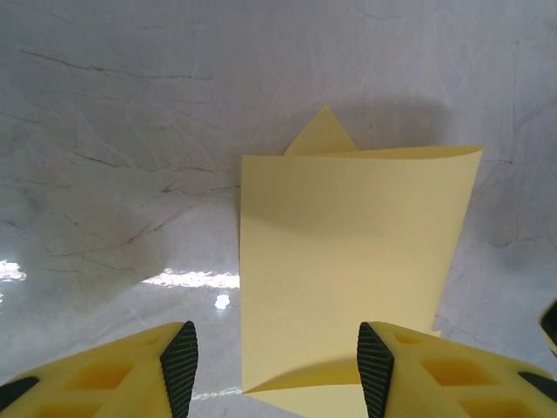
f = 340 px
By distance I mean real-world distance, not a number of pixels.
straight-line distance pixel (x=69, y=100) to pixel (x=138, y=368): 6 cm
real distance pixel (x=482, y=245) to pixel (x=518, y=375): 15 cm
farther target (pixel (x=518, y=375), pixel (x=69, y=100)): Pixel (x=69, y=100)
pixel (x=401, y=106) depth value: 13 cm
